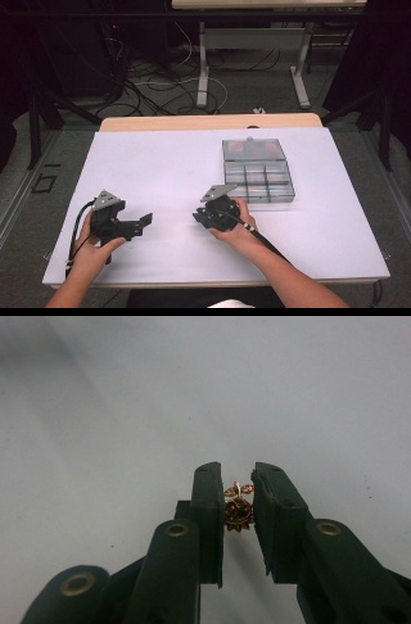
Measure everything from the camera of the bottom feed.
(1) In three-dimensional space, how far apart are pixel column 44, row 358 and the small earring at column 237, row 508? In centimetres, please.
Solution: Approximately 18.7 centimetres.
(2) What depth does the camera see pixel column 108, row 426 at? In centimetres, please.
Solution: Approximately 16.2 centimetres.
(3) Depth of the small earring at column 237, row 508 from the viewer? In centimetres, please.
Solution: Approximately 9.4 centimetres.
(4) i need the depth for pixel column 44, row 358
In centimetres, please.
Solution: Approximately 19.9 centimetres.
